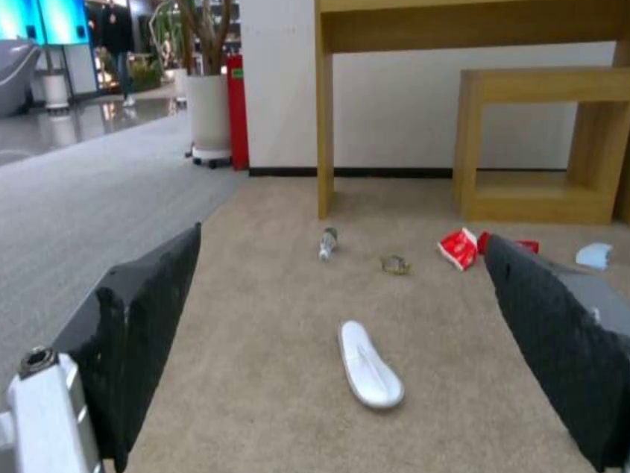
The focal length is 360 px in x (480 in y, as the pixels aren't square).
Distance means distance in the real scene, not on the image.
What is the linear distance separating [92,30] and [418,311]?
737.5 cm

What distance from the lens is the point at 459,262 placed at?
1213 millimetres

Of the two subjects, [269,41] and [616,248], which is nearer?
[616,248]

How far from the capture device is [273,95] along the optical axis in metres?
2.140

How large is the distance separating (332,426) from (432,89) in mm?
1676

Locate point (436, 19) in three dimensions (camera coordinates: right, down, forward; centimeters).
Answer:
(54.0, -72.0, 162.3)

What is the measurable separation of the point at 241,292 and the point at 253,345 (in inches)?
9.61

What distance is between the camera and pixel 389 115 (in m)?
2.073

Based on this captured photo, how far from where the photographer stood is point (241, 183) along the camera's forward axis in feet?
7.115

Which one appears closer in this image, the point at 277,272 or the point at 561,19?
the point at 277,272

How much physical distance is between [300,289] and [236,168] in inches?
56.50

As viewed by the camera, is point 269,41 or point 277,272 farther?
point 269,41

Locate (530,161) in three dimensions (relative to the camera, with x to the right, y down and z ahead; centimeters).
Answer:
(118.5, -30.9, 199.3)

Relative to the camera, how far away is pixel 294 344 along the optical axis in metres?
0.933

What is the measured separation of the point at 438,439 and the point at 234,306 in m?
0.640

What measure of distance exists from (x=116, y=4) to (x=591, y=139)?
24.039ft

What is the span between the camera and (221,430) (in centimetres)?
72.6

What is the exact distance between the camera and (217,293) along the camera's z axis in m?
1.162

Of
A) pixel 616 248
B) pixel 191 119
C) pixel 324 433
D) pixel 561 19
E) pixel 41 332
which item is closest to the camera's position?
pixel 324 433

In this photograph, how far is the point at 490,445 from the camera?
66.7cm

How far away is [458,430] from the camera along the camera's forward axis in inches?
27.47

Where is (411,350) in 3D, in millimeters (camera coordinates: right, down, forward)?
(240, 211, 896)

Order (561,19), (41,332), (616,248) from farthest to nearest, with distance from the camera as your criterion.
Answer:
(561,19) → (616,248) → (41,332)
